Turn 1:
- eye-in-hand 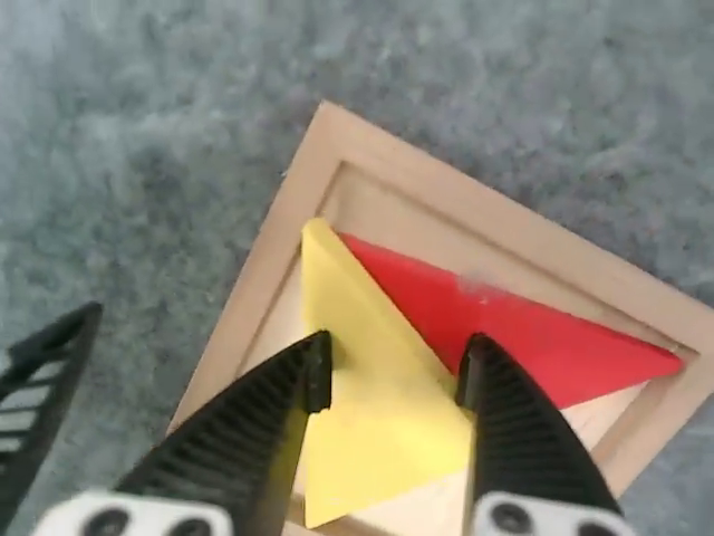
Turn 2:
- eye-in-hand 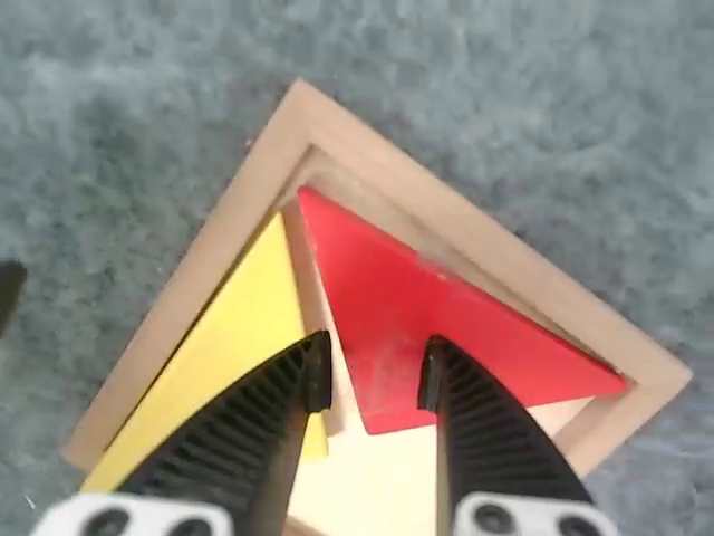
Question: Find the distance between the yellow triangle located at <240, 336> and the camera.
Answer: About 12.5 centimeters

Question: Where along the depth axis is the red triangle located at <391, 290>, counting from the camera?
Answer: About 12.0 centimeters

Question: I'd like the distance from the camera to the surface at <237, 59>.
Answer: About 10.3 centimeters

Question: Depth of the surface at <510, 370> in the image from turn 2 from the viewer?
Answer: About 12.7 centimeters

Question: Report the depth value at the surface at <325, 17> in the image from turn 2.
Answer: About 10.0 centimeters

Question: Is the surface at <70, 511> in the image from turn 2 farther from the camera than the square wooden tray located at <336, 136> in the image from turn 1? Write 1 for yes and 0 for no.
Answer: 0

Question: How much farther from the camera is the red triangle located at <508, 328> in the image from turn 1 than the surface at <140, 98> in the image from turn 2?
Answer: 2.2 centimeters

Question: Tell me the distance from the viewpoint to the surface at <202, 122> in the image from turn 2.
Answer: About 10.8 centimeters

